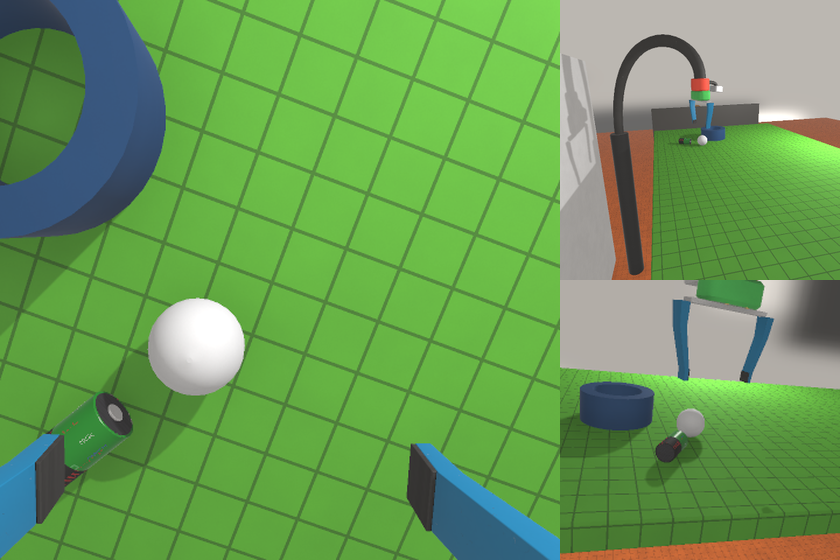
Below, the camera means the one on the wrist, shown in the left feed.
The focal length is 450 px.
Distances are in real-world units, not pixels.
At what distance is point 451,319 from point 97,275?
17.5 cm

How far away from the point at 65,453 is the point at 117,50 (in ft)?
0.556

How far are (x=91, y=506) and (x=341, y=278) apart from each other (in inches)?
6.88

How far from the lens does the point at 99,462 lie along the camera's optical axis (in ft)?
0.738

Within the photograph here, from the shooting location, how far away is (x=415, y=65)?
209mm

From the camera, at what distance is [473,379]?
228mm

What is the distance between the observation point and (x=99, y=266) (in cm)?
21.3

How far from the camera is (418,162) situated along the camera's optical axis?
21.5 cm

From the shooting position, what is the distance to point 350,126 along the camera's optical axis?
8.32 inches

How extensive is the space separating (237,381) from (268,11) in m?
0.175

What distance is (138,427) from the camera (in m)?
0.224

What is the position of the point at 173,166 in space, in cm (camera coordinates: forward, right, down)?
(20.9, -5.1, -5.4)

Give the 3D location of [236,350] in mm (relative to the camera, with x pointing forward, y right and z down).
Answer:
(188, -19, 30)

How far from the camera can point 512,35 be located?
0.689ft

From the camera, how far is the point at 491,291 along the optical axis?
0.734ft

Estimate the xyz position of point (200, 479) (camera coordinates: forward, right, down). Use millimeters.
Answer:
(228, -41, 103)

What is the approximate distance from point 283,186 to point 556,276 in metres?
0.140
